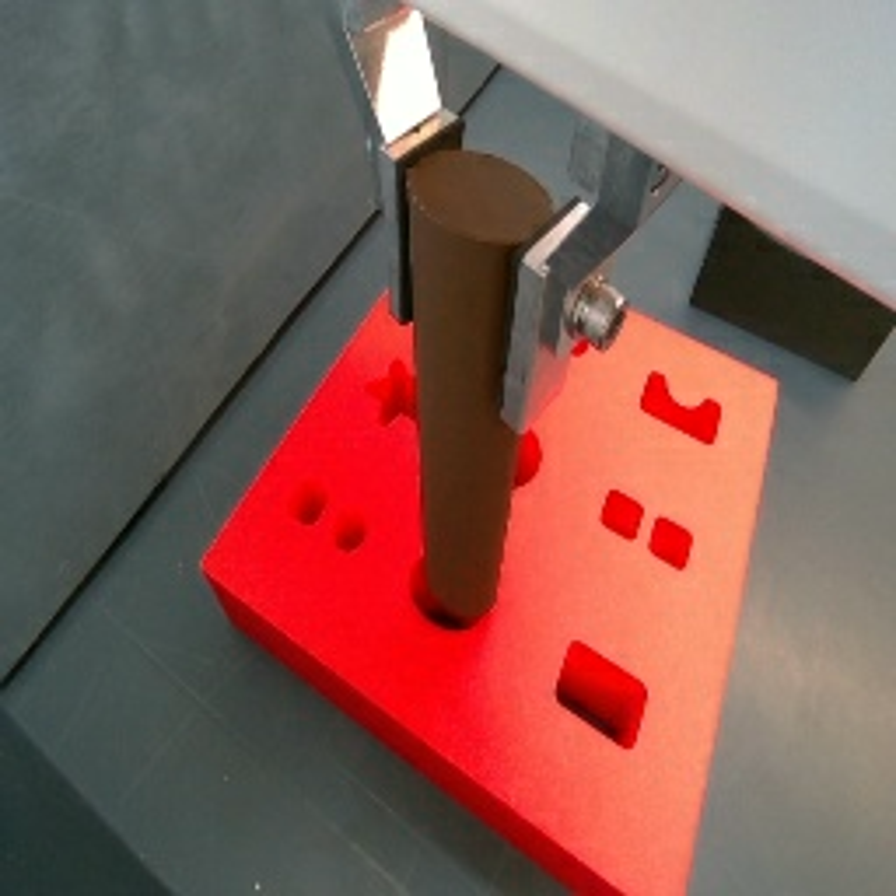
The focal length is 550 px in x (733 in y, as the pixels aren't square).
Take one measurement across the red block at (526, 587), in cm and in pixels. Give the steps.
True size ≈ 24.1 cm
Edges: (224, 532), (733, 626)
Size in the image = √((733 − 224)² + (626 − 532)²) = 518 px
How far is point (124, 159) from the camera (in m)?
0.33
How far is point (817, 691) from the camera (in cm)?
28.3
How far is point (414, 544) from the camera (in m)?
0.27
